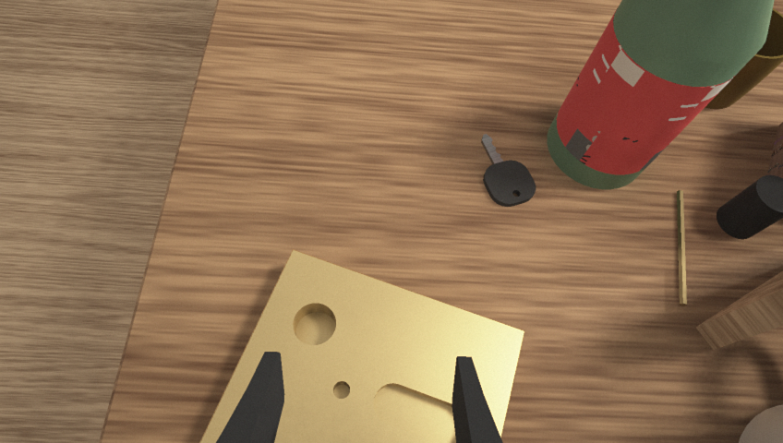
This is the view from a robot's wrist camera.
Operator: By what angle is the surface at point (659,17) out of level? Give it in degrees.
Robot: 61 deg.
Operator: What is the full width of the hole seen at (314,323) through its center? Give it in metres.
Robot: 0.018 metres.
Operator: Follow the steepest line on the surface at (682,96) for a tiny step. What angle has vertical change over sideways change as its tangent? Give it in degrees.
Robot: 90 deg.
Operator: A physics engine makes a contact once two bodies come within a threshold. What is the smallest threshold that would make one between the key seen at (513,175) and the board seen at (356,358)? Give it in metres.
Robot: 0.067 metres.
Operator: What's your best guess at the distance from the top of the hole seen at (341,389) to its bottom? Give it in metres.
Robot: 0.008 metres.
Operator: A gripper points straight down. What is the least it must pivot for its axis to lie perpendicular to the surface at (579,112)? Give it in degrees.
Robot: 90 deg.
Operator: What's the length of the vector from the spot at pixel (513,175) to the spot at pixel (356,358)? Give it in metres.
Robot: 0.128 metres.
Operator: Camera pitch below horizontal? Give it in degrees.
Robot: 63 deg.
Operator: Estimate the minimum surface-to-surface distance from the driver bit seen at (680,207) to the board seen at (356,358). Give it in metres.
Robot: 0.085 metres.
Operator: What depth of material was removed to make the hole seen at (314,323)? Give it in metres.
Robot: 0.013 metres.
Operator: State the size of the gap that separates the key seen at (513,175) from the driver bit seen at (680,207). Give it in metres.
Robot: 0.075 metres.
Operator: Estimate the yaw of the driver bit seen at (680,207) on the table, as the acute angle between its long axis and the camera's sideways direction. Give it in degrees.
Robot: 76 deg.
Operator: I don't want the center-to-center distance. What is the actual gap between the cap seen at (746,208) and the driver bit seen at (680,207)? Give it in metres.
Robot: 0.018 metres.
